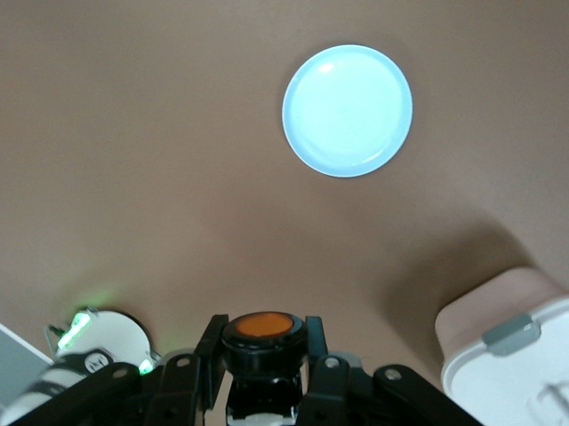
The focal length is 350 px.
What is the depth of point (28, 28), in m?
0.525
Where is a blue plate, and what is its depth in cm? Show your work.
Position in the image: (348, 102)
Edge pixels: (347, 45), (347, 177)
Apparent span = 177 - 45 = 132 px
Physical span ≈ 18.6 cm
Depth = focal length · physical span / apparent span = 350 · 18.6 / 132 = 49.3 cm
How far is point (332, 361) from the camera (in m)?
0.117
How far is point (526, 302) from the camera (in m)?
0.465
